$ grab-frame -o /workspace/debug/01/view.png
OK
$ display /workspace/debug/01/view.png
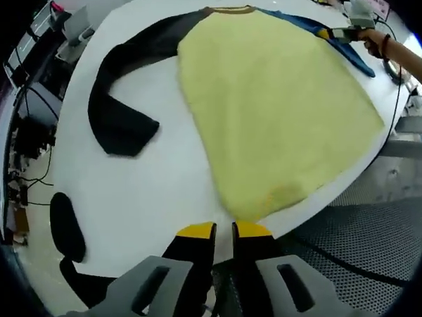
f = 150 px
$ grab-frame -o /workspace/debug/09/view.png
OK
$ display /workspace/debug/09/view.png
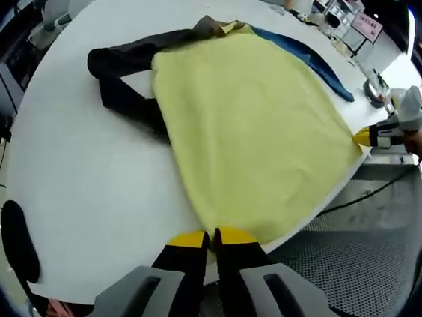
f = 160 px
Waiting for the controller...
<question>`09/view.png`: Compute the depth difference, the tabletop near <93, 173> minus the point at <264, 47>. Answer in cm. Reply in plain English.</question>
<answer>Depth difference is -15.0 cm.</answer>
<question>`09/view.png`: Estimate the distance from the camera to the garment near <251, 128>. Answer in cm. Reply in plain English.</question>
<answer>17.5 cm, roughly.</answer>
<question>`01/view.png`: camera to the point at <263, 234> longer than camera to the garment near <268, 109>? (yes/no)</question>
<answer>No</answer>
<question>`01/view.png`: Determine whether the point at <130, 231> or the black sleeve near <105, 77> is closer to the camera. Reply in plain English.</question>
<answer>The point at <130, 231> is the nearer one.</answer>
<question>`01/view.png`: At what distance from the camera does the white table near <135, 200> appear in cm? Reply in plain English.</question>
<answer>Roughly 13.9 cm.</answer>
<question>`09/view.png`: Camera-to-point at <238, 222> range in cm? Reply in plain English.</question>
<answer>Looks like 12.9 cm.</answer>
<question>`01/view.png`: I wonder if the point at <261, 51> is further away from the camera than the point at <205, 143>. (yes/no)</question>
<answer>Yes</answer>
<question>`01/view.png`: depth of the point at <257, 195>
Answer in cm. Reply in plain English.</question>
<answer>About 12.9 cm from the camera.</answer>
